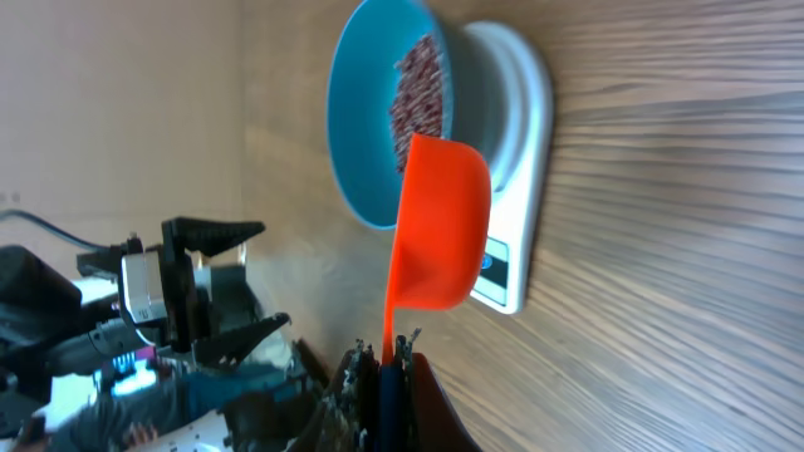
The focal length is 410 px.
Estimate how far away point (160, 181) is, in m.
0.949
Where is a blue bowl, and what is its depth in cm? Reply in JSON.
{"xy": [390, 24], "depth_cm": 31.7}
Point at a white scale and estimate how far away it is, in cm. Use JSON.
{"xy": [518, 158], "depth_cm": 28.8}
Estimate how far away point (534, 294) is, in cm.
32.0
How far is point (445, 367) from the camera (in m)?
0.422
